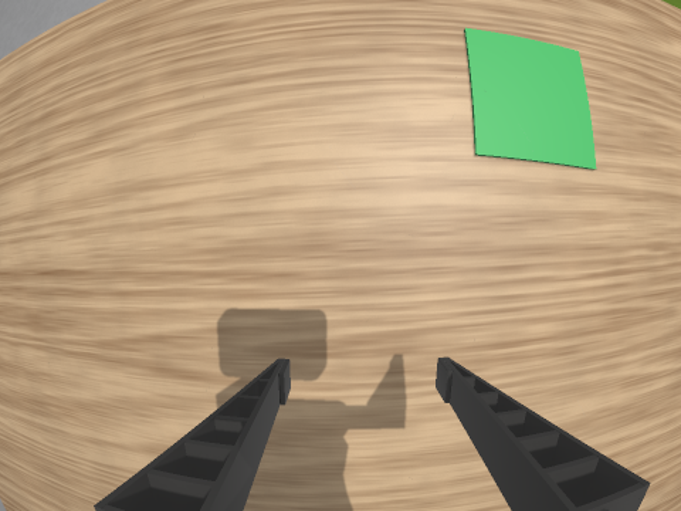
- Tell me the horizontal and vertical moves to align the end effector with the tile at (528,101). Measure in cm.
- right 11.9 centimetres; up 15.7 centimetres
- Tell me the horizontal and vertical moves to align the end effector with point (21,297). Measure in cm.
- left 31.4 centimetres; up 0.9 centimetres
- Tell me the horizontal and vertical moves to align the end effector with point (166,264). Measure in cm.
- left 13.3 centimetres; up 4.3 centimetres
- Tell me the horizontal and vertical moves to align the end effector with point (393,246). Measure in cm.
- right 2.2 centimetres; up 5.6 centimetres
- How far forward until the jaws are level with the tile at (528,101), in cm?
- 6.1 centimetres
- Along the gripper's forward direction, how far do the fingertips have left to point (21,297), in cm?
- 8.1 centimetres
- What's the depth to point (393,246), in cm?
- 21.6 centimetres
